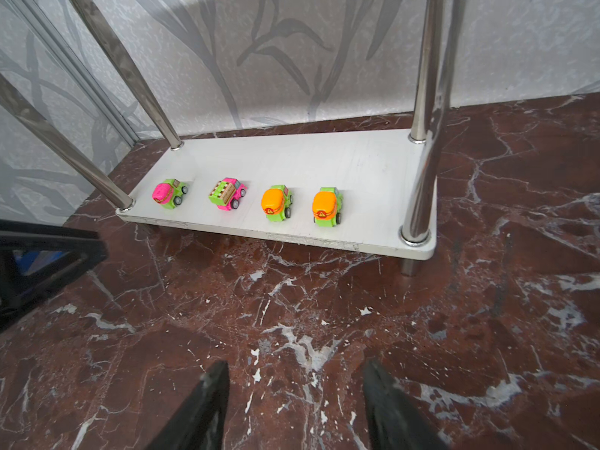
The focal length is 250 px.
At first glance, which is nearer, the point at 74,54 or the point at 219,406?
the point at 219,406

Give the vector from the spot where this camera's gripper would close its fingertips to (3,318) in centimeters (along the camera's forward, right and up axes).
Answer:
(6.8, -19.4, -0.7)

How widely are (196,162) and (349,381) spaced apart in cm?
41.2

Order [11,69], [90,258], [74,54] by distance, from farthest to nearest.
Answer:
[74,54], [11,69], [90,258]

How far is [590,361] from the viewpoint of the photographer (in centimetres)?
23.1

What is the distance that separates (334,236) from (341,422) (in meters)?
0.173

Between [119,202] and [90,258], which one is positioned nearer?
[90,258]

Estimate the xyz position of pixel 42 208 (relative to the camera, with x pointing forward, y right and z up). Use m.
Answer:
(0.611, -0.641, 0.040)

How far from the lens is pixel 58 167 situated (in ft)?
2.093

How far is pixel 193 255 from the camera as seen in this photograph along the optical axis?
1.380ft

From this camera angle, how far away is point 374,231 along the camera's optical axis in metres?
0.285

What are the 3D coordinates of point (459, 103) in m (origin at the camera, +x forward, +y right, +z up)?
(0.508, 0.310, 0.222)

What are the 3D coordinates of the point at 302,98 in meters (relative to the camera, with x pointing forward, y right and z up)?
(0.586, 0.003, 0.271)

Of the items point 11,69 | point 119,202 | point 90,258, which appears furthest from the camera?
point 11,69

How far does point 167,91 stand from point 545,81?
805 millimetres

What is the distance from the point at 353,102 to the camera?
562mm

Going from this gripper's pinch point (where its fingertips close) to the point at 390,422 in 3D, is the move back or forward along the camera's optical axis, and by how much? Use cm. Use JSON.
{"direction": "back", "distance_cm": 2.5}

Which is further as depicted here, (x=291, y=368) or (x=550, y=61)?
(x=550, y=61)

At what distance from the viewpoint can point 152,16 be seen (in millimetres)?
530

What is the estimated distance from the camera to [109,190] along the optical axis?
1.325 ft

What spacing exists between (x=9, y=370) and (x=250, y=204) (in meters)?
0.442

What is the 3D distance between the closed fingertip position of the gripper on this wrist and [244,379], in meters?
0.232

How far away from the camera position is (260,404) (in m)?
0.269

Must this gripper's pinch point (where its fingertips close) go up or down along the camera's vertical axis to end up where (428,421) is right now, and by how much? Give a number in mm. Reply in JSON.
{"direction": "down", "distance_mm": 114}

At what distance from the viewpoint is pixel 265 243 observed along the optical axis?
0.398 m

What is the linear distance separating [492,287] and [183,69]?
0.716m
